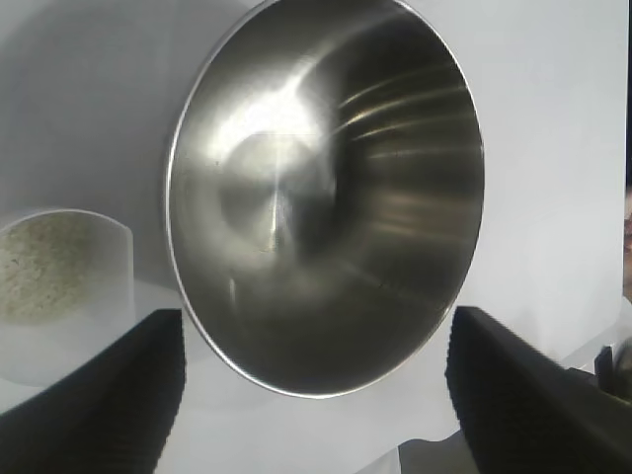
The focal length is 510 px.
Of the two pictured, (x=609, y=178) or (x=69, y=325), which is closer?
(x=69, y=325)

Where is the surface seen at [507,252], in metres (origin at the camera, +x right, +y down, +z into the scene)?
(0.199, 0.030, 0.551)

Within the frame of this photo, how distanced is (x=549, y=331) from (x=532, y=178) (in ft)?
0.656

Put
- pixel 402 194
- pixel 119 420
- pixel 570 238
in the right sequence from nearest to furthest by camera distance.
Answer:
pixel 119 420
pixel 402 194
pixel 570 238

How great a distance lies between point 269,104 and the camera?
1.088 ft

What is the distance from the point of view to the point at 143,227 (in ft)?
0.998

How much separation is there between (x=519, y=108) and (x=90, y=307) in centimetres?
44.7

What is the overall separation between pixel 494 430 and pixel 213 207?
10.20 inches

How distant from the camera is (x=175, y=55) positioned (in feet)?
1.006

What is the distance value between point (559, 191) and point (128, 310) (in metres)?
0.505

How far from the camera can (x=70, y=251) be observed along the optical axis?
0.275 m

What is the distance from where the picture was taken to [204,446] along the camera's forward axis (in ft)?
1.149

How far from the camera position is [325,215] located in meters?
0.373

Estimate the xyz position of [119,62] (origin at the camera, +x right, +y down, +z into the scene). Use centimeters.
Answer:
(-11.3, -9.0, 28.7)

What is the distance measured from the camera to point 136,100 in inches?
11.61

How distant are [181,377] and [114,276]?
192 mm

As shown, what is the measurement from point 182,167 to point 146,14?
89 millimetres

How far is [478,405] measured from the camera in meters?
0.105

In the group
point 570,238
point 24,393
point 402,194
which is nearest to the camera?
point 24,393

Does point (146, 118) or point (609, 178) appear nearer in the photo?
point (146, 118)

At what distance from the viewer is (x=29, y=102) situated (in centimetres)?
26.1

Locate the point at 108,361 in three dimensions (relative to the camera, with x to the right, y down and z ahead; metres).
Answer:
(-0.039, 0.025, 0.093)

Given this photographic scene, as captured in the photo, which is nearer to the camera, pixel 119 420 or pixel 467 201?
pixel 119 420
